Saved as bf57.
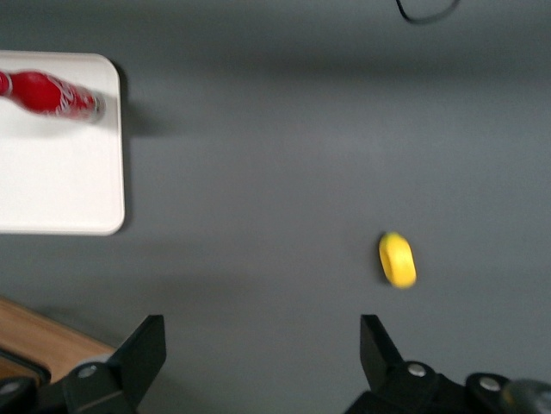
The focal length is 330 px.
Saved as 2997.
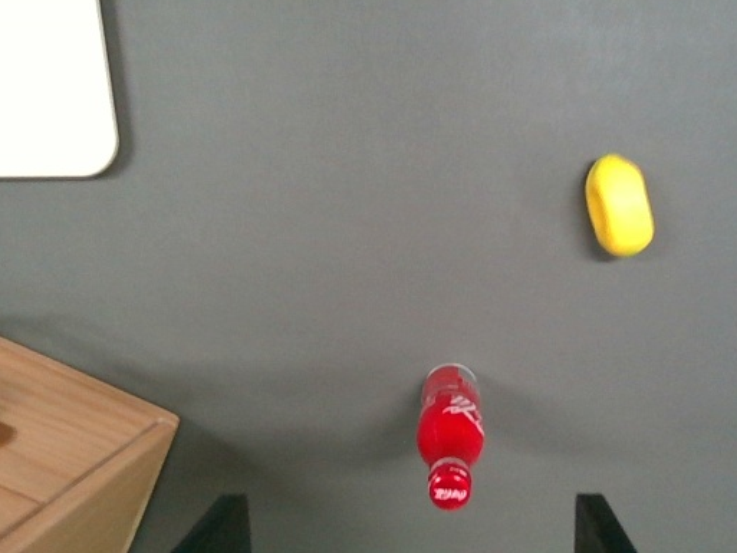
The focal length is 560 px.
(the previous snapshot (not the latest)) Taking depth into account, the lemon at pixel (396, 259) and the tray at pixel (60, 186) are 53.1 cm apart.
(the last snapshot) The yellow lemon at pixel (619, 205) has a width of 5.4 cm.
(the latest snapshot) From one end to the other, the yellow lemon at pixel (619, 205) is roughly 8.5 cm.
